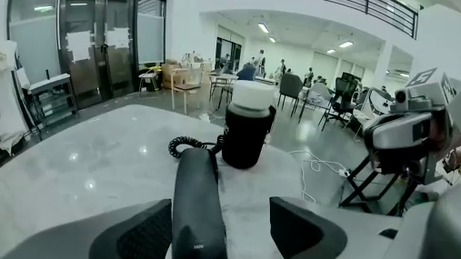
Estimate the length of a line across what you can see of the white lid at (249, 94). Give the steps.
Physical size ≈ 6.7 cm
Endpoints: (233, 91), (271, 99)
Size in the image = √((271 - 233)² + (99 - 91)²) = 39 px
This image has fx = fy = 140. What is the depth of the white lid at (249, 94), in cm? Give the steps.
Depth = focal length · physical size / size in the image = 140 · 6.7 / 39 = 24.1 cm
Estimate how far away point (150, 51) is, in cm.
273.7
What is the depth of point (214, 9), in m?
2.957
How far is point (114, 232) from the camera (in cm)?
3.8
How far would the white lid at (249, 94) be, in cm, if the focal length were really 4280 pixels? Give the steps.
Depth = focal length · physical size / size in the image = 4280 · 6.7 / 39 = 735.3 cm
